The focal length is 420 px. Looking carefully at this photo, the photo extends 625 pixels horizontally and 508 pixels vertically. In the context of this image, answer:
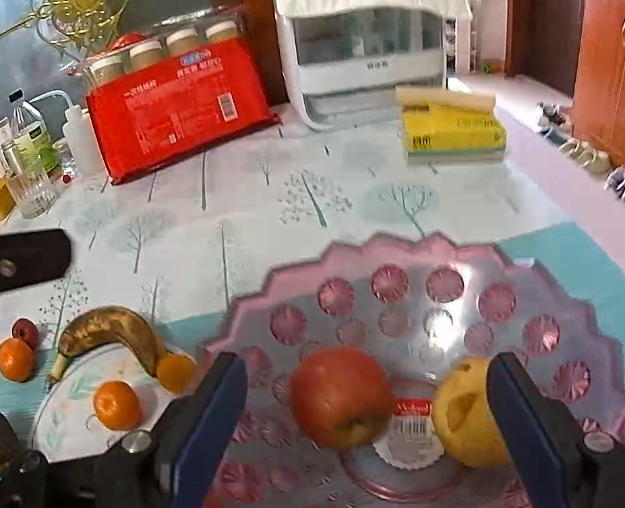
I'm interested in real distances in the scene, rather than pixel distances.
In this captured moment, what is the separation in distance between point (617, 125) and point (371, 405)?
209.5 centimetres

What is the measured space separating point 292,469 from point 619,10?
2.146 m

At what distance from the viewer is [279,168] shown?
0.558 meters

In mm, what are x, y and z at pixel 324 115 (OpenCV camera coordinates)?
(16, -216, 617)

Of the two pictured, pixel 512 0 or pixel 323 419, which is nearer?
pixel 323 419

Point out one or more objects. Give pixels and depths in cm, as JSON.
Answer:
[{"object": "red apple", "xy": [342, 405], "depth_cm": 22.7}, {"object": "pink scalloped fruit tray", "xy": [500, 297], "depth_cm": 27.7}, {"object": "yellow pear", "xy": [463, 412], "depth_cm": 21.4}]

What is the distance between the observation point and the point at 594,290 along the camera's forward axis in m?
0.317

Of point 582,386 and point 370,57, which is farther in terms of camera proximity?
point 370,57

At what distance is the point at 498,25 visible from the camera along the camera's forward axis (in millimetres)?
2695

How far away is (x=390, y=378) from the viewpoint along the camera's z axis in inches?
11.53

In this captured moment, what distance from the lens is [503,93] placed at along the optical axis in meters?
2.569

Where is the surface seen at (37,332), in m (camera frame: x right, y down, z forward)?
(-0.306, 0.086, 0.375)

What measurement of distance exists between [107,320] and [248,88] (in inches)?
17.14

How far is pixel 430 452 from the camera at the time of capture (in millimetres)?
242

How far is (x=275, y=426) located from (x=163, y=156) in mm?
482

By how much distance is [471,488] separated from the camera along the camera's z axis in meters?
0.215

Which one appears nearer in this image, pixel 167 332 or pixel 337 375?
pixel 337 375

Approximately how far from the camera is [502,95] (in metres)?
2.529
